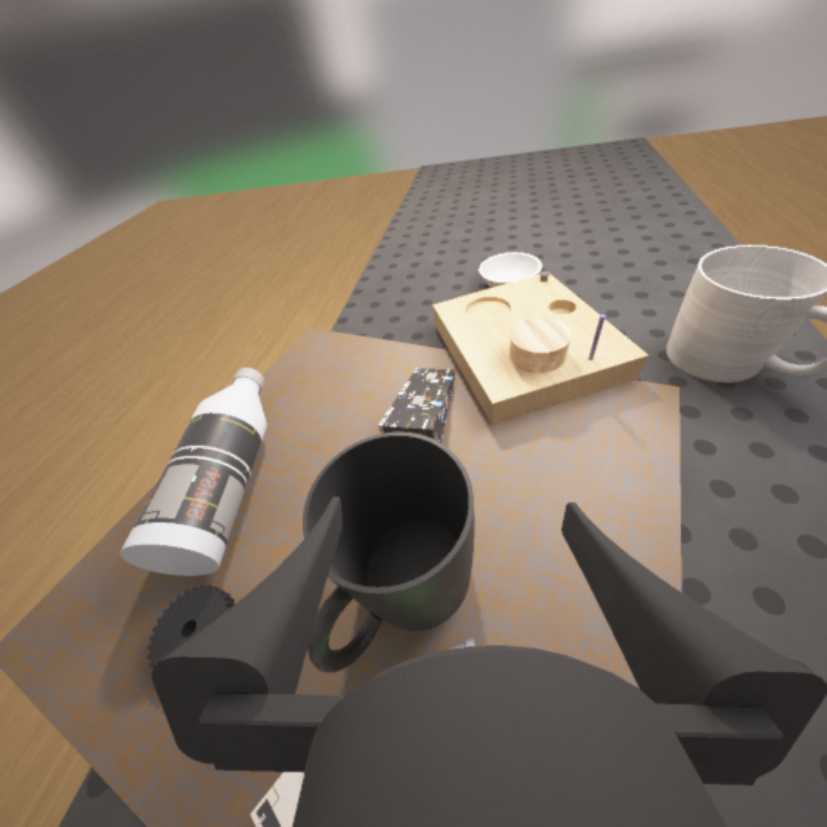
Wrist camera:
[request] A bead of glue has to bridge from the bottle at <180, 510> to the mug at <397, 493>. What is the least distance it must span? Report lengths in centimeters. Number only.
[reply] 10.4
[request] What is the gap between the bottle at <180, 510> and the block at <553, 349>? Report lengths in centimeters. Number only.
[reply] 21.1
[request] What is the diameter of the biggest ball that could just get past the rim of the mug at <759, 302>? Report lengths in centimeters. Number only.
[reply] 8.4
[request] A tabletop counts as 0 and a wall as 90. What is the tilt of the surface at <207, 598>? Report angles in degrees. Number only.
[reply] 0
